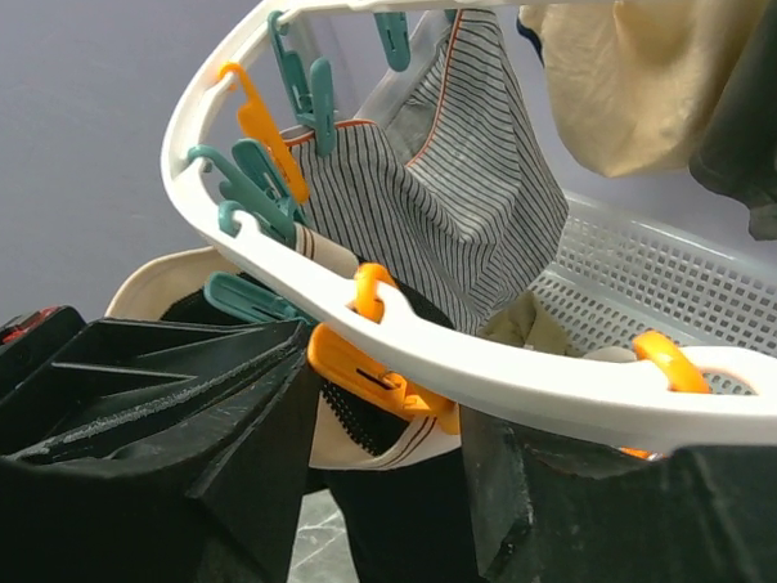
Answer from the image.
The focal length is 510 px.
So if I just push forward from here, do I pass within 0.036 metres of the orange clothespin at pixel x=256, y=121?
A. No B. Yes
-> A. No
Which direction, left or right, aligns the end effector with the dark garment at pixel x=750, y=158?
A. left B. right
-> B. right
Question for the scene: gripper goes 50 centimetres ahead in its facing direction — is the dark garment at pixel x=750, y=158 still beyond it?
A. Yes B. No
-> B. No
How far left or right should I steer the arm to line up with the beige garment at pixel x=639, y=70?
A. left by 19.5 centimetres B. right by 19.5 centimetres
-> B. right by 19.5 centimetres
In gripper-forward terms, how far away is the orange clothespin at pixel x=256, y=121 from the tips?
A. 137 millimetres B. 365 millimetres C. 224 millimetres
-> A. 137 millimetres
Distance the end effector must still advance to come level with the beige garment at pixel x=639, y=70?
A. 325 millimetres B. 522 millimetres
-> A. 325 millimetres
